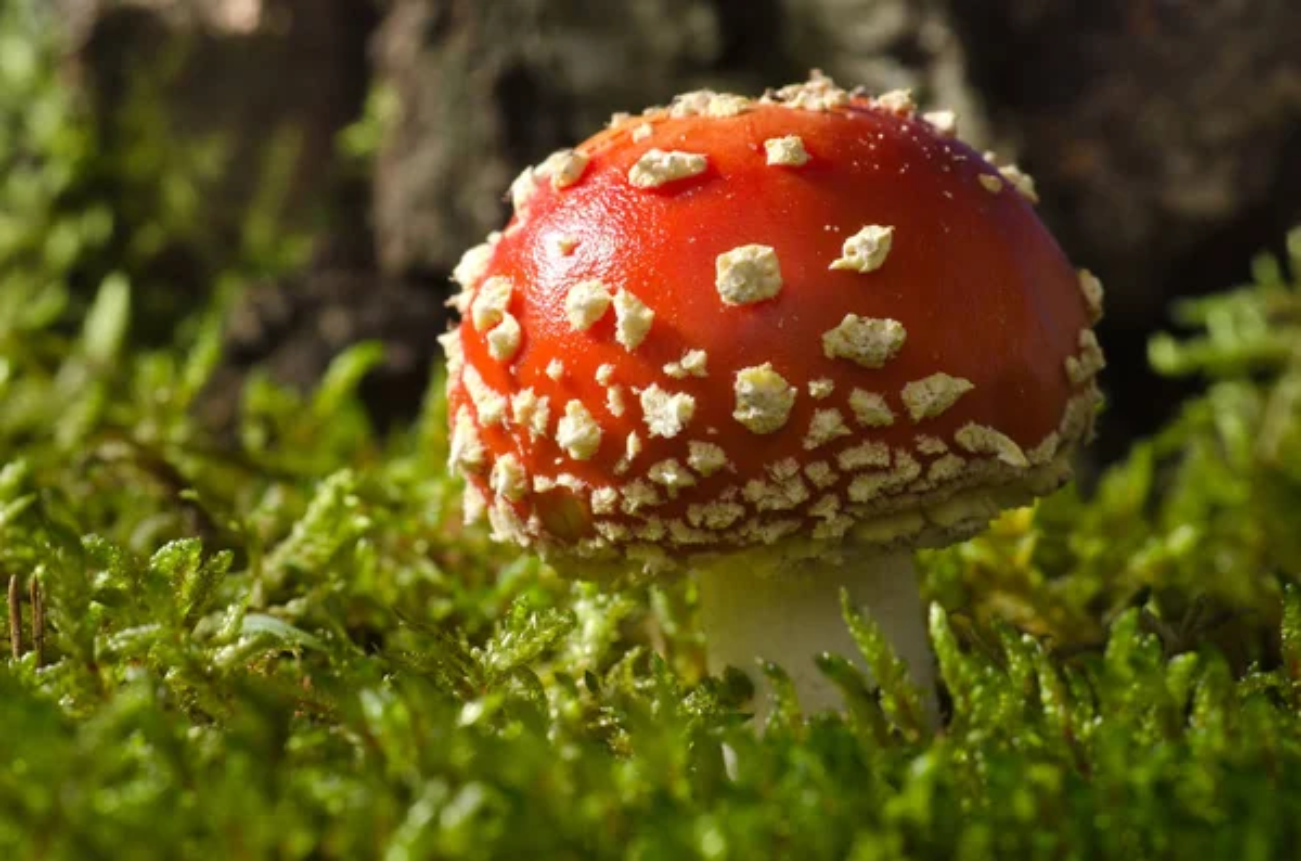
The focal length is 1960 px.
Quick one: is the fly agaric mushroom at pixel (768,363) under 40 millimetres wide?
no
The fly agaric mushroom at pixel (768,363) — depth? Measure in mm.
around 174 millimetres
